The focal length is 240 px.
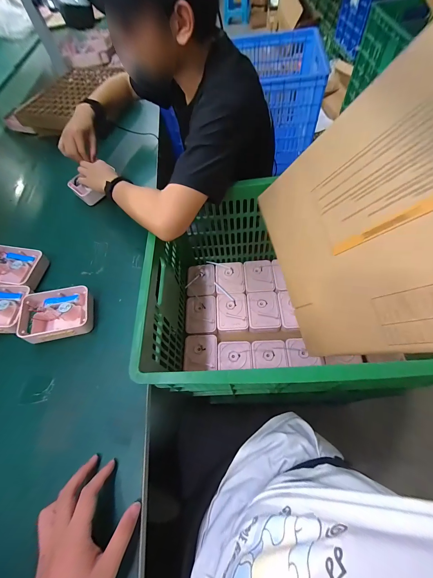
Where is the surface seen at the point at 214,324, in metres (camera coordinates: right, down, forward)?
(-0.007, 0.111, 0.743)

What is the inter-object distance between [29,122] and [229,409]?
1097 mm

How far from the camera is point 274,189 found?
559 mm

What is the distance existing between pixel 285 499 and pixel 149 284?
407 mm

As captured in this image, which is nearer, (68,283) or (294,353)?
(68,283)

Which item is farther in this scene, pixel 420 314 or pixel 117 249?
pixel 117 249

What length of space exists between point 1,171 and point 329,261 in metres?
1.229

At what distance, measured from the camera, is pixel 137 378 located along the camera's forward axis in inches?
15.19

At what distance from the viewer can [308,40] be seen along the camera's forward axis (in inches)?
41.61

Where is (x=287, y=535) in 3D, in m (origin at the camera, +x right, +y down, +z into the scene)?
(0.085, 0.293, 0.285)

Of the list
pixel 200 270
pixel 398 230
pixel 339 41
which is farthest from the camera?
pixel 339 41

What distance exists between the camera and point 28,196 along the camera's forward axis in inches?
32.78

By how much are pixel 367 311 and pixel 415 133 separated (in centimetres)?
27.7

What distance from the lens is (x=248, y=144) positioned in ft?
1.897

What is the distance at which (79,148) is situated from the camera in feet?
2.158

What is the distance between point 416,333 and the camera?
364 millimetres

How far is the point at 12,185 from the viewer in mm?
967

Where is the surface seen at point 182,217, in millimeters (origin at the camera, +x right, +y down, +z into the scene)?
(-72, -153, 516)

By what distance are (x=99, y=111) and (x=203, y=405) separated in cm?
85.9

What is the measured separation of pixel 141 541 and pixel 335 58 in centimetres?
272.9

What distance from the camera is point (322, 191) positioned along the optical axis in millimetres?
466

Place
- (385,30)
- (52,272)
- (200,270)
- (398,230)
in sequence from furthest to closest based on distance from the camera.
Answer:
(385,30)
(200,270)
(52,272)
(398,230)

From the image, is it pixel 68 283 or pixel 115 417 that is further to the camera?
pixel 68 283
